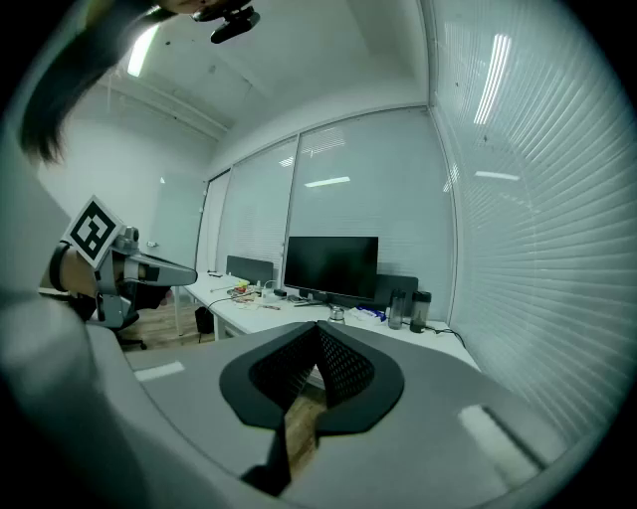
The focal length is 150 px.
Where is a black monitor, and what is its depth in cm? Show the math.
Position in the image: (336, 265)
Opposite edges: (328, 292), (334, 237)
Apparent size = sqrt((334 - 328)^2 + (292 - 237)^2) = 55 px
Physical size ≈ 34.2 cm
Depth = focal length * physical size / apparent size = 150 * 34.2 / 55 = 93.3 cm
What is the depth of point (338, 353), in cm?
8.1
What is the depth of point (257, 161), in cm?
166.4
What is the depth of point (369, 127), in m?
1.024
